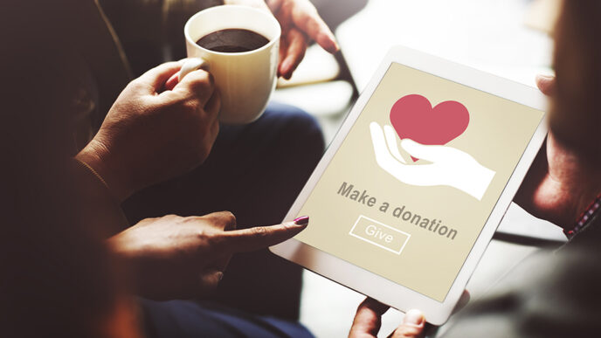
How wide is the white tablet @ (417, 181), so I know how far to open the claw? Around 15.9 cm.
How wide is the white ceramic mug @ (236, 67), so I know how far to open the claw? Around 9.0 cm.
What's the camera's distance to the white ceramic mug @ (236, 67)? Around 63.8 cm.
What distance is there between the white ceramic mug @ (236, 67) and the white tablet @ (417, 181)? Around 18.3 cm.
What distance is the white tablet @ (417, 181) from the camera at? Around 65.1 cm.
